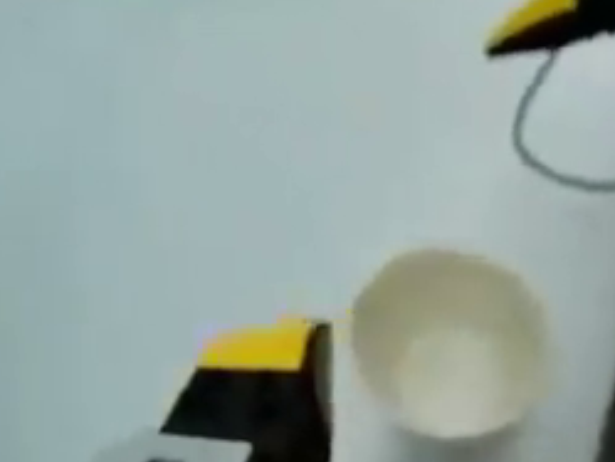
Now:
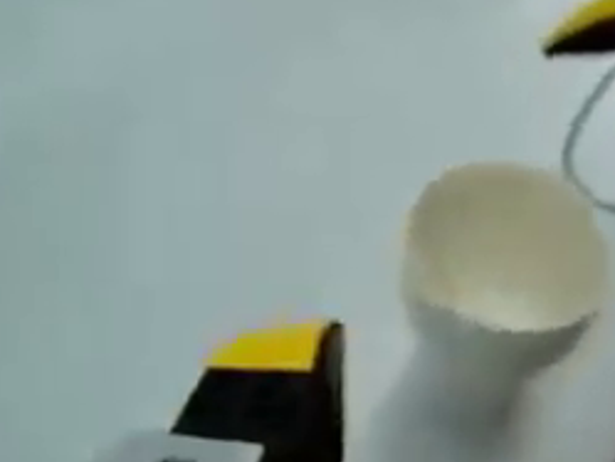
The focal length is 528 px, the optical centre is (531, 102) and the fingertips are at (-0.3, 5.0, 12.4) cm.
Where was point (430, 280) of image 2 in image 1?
[379, 385]
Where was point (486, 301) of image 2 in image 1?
[431, 409]
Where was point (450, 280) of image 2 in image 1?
[394, 387]
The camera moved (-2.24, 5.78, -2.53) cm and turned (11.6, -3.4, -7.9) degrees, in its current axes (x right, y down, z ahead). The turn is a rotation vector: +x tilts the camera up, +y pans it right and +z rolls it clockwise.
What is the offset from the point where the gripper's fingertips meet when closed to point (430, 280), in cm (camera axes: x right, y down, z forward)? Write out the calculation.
In image 1: (379, 385)
Lens distortion: too large to triangulate
Estimated depth ≈ 16.3 cm
Right of the camera ≈ -3.3 cm
Down from the camera ≈ 5.8 cm
Offset = (right, down, depth) - fingertips = (-3.3, 5.8, 16.3) - (-0.3, 5.0, 12.4) = (-3.0, 0.8, 3.9) cm
Is that point where the fingertips would close? no
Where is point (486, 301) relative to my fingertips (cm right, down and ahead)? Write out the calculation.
In image 1: (431, 409)
Lens distortion: too large to triangulate
Estimated depth ≈ 16.2 cm
Right of the camera ≈ -1.5 cm
Down from the camera ≈ 6.5 cm
Offset = (right, down, depth) - fingertips = (-1.5, 6.5, 16.2) - (-0.3, 5.0, 12.4) = (-1.2, 1.5, 3.8) cm
Is that point where the fingertips would close? no
